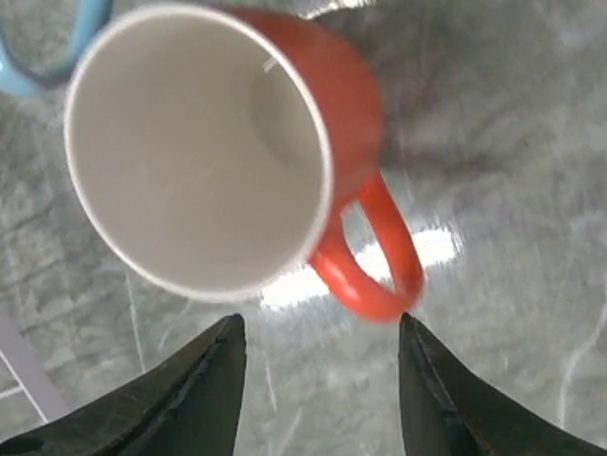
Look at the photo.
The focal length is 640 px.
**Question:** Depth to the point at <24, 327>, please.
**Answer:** 371 mm

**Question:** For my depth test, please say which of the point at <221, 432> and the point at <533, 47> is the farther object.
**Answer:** the point at <533, 47>

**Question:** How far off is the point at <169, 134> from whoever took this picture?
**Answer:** 214 mm

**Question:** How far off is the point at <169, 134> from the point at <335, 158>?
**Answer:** 72 mm

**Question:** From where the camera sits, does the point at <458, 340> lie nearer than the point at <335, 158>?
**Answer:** no

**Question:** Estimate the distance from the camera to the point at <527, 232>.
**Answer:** 251 mm

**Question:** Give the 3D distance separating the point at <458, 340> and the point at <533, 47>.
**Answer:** 127 mm

